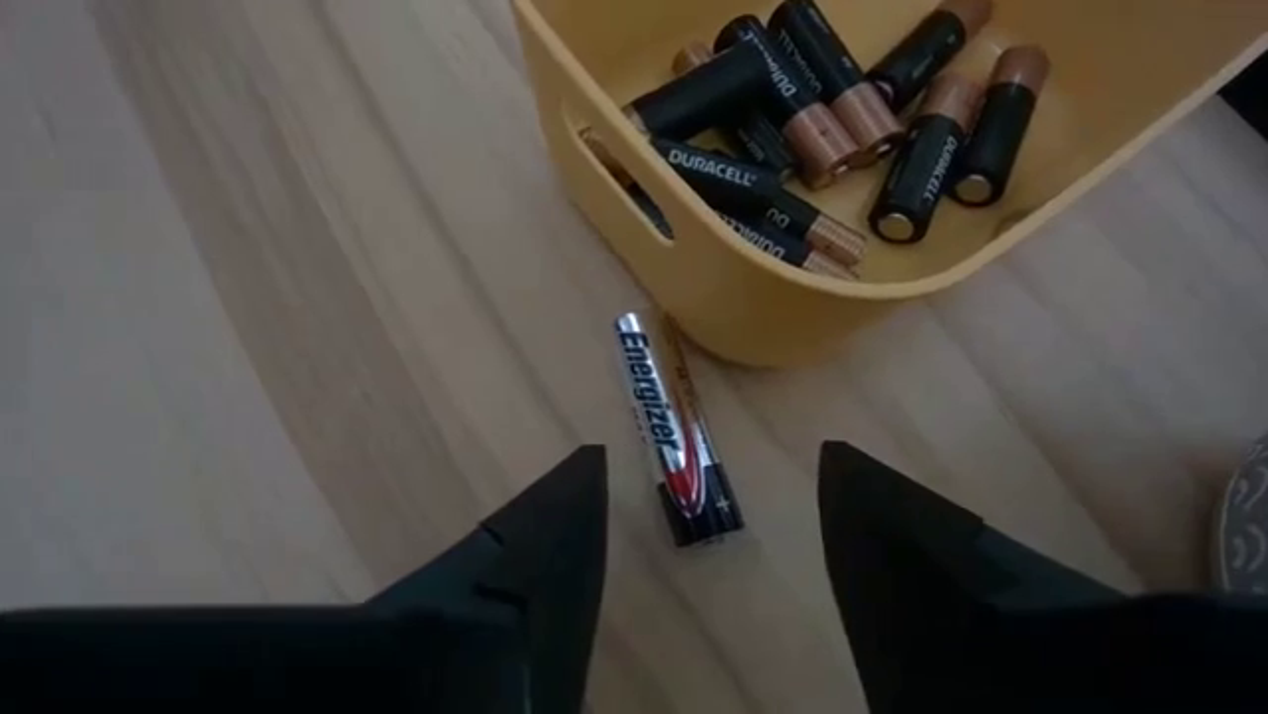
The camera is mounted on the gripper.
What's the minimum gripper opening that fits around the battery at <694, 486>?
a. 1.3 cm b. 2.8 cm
a
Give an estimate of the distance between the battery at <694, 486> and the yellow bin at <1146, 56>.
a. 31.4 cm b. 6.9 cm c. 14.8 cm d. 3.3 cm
c
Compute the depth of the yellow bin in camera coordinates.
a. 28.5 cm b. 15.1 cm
b
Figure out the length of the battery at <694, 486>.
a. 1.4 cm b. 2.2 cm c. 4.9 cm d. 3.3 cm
c
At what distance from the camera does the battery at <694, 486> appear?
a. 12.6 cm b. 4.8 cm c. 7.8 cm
a
